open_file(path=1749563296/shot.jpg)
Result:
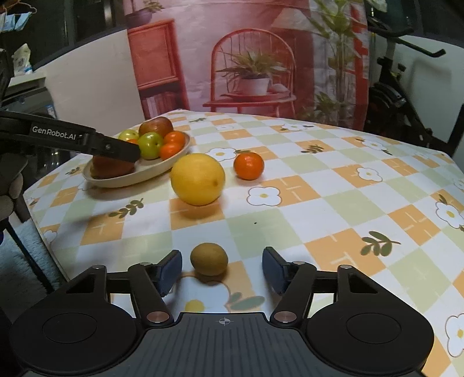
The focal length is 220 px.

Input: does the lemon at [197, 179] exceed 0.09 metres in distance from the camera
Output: Yes.
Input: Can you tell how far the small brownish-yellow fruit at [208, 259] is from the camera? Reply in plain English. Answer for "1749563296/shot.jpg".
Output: From where the picture was taken, the small brownish-yellow fruit at [208, 259] is about 0.136 metres away.
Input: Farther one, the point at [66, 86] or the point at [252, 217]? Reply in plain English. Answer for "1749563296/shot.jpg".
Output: Between the point at [66, 86] and the point at [252, 217], the object deeper in the scene is the point at [66, 86].
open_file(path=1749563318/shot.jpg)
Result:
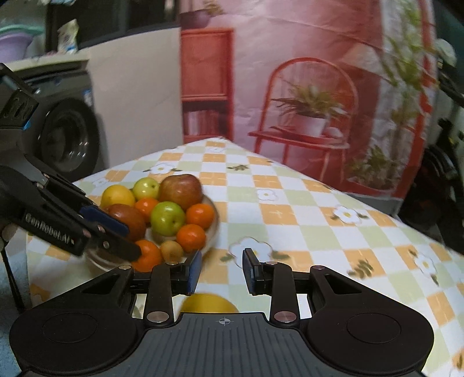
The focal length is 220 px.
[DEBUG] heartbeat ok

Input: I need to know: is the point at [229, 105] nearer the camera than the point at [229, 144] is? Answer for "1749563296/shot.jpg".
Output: No.
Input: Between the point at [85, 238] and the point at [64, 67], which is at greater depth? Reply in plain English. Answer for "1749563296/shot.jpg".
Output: Comparing the point at [64, 67] and the point at [85, 238], the more distant object is the point at [64, 67].
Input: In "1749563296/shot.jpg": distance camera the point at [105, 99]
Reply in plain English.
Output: In camera coordinates, the point at [105, 99] has a depth of 1.049 metres.
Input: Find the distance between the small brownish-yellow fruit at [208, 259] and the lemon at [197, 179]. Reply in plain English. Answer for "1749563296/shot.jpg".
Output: The actual distance between the small brownish-yellow fruit at [208, 259] and the lemon at [197, 179] is close to 0.094 metres.
